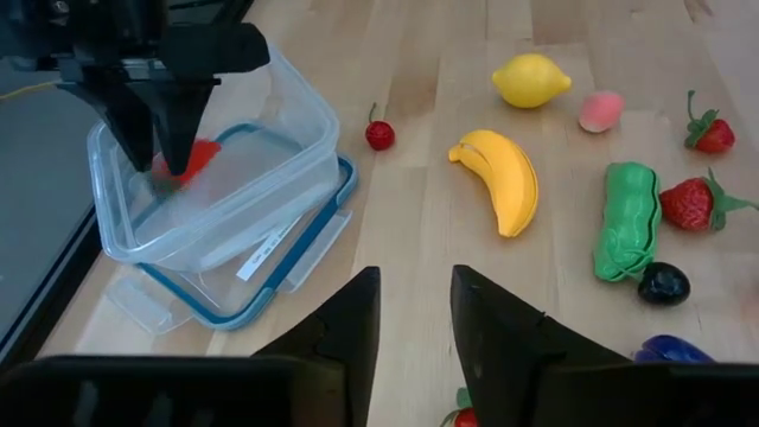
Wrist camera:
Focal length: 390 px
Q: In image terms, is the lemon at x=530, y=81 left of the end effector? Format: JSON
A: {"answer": false}
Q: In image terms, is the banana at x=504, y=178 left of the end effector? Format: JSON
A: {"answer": false}
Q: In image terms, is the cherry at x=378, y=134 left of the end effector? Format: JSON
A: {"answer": true}
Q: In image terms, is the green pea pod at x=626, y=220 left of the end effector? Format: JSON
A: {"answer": false}
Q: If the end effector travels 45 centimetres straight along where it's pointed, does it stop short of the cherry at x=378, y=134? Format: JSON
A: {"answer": false}
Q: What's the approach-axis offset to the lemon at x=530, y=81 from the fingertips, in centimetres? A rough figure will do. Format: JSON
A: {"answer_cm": 23}
